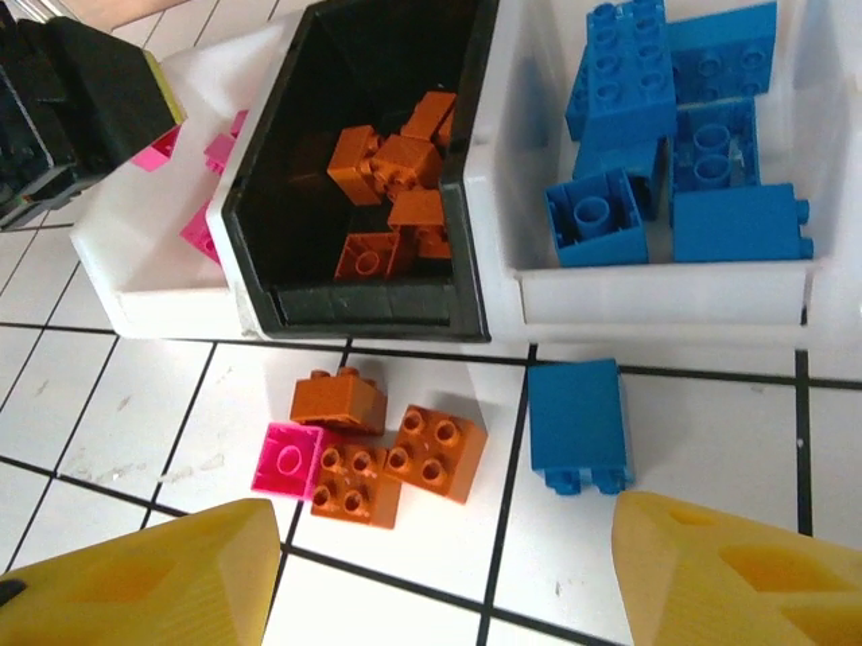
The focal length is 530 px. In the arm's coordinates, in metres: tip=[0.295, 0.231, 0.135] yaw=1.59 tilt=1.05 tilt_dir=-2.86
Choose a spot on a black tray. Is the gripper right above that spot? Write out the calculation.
Black tray: pixel (465, 288)
Where the gripper would land: (584, 582)
Offset right in the picture ≈ -0.020 m
Offset up in the picture ≈ 0.101 m
Picture right, in the arm's axes = (cos(yaw), sin(yaw)) = (cos(1.59), sin(1.59)) = (-0.019, 1.000)
Picture up, in the arm's axes = (-sin(yaw), cos(yaw)) = (-1.000, -0.019)
Move = offset right × picture right + offset up × picture up = -0.020 × (-0.019, 1.000) + 0.101 × (-1.000, -0.019) = (-0.101, -0.022) m
Goal = tip + move = (0.295, 0.231) + (-0.101, -0.022) = (0.194, 0.209) m
Length of the move = √((-0.101)² + (-0.022)²) = 0.103 m
Lined up (within 0.02 m)? 0.103 ≥ 0.02, so no
